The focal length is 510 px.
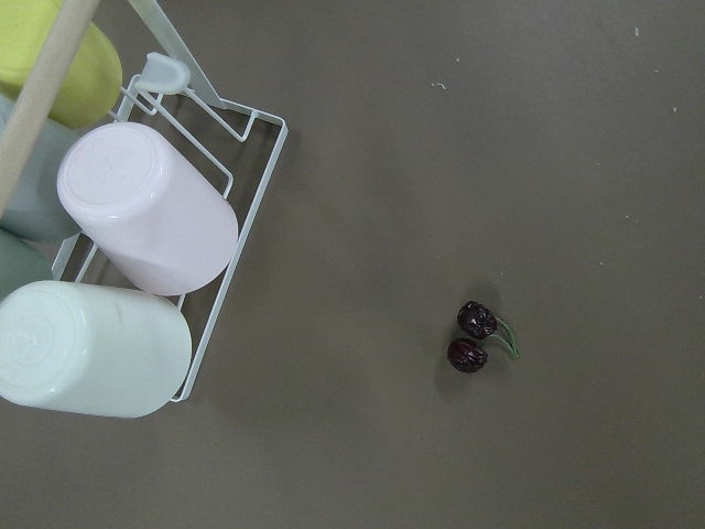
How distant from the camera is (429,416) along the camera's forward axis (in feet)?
1.21

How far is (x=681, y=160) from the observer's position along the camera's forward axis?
0.39 meters

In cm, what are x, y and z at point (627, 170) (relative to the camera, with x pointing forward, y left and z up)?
(39.4, -21.1, 7.5)

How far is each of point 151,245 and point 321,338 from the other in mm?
160

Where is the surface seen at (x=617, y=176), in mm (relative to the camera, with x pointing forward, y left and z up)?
(393, -203, 70)

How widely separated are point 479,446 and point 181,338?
0.22 m

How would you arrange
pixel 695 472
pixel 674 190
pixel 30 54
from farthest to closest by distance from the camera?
pixel 674 190 > pixel 695 472 > pixel 30 54

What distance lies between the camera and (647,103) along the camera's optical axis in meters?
0.40

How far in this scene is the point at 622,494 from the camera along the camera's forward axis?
35.6 cm

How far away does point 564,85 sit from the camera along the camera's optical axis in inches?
16.01

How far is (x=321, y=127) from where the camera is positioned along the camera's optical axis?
1.338 ft

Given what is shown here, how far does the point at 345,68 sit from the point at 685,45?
27.4cm

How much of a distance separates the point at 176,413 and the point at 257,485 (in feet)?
0.26

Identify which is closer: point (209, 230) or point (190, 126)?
point (209, 230)

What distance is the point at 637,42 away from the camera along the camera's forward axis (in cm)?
41.1

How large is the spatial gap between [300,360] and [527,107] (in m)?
0.27

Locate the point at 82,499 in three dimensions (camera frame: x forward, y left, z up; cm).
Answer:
(36.8, 19.5, -16.7)

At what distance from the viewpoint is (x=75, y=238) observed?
0.40m

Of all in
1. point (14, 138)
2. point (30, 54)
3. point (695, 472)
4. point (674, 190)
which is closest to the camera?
point (14, 138)

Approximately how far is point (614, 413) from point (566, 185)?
6.73 inches

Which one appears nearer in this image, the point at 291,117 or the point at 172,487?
the point at 172,487

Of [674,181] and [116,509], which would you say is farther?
[674,181]

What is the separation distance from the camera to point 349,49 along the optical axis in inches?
16.45
